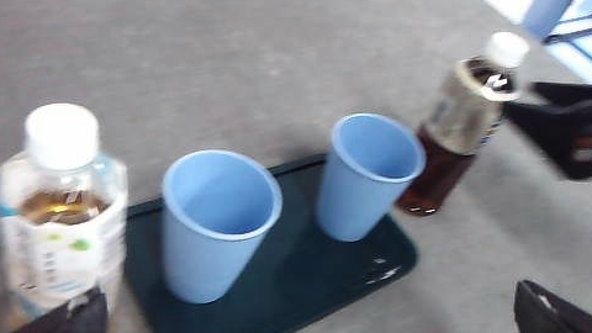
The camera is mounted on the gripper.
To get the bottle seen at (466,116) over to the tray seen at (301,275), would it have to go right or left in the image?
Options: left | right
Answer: left
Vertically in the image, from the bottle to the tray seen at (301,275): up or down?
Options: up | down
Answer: down
